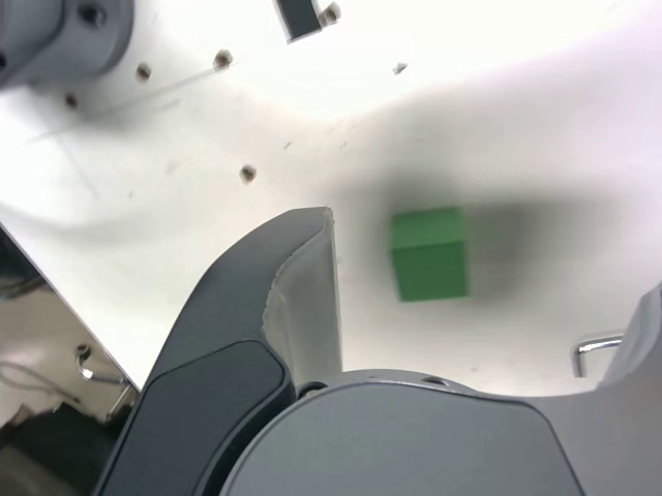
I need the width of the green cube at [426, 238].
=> 3.8 centimeters
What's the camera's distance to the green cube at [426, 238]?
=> 22.4 centimeters
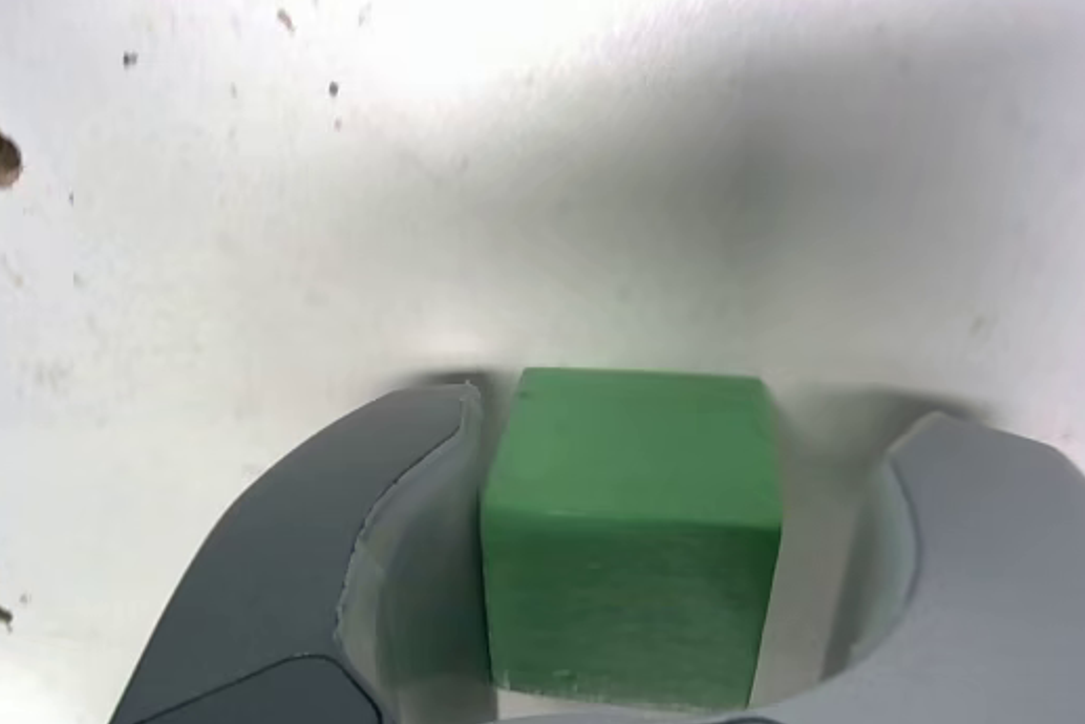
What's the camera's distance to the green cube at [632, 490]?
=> 11.3 centimeters
